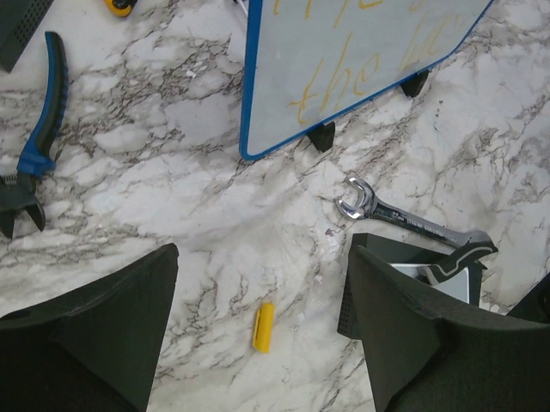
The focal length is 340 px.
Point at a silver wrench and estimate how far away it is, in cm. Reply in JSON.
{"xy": [369, 206], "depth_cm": 34.6}
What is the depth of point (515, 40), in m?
0.473
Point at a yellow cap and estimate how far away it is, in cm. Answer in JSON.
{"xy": [264, 317], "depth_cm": 29.7}
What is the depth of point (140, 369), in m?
0.107
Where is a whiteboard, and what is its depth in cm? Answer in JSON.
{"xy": [321, 56], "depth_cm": 22.9}
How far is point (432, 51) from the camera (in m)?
0.345
